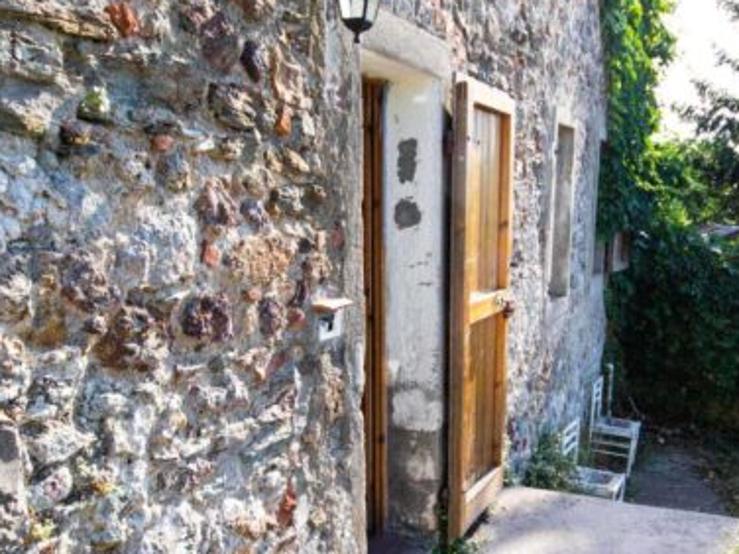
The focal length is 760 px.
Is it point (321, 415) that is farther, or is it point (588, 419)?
point (588, 419)

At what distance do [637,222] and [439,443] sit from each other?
16.0 ft

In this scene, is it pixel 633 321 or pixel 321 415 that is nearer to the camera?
pixel 321 415

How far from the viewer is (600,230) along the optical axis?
21.2 feet

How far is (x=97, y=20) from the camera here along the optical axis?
142 centimetres

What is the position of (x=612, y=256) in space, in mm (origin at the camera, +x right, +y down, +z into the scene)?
(2241, -187, 6932)

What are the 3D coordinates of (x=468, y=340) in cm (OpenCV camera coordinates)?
(42, 27, 320)

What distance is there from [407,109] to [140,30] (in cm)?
161

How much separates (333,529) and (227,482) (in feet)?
1.88

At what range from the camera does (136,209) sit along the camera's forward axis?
5.04 feet

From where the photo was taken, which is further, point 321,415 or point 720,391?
point 720,391

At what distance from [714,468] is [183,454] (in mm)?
6187

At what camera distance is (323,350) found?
7.32 ft

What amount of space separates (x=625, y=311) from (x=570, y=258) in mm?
2613

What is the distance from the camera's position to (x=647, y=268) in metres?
7.62

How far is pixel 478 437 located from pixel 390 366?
0.63 meters

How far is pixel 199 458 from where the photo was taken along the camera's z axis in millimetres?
1749

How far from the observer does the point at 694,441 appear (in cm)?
737

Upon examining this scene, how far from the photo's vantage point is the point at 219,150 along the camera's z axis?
1.76m

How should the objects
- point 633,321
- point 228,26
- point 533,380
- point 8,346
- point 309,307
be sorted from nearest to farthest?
point 8,346 < point 228,26 < point 309,307 < point 533,380 < point 633,321

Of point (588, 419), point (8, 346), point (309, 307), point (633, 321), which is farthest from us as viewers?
point (633, 321)

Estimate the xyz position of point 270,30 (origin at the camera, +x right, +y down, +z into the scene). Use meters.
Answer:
(-0.24, -0.61, 1.91)

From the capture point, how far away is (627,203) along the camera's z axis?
6.74m
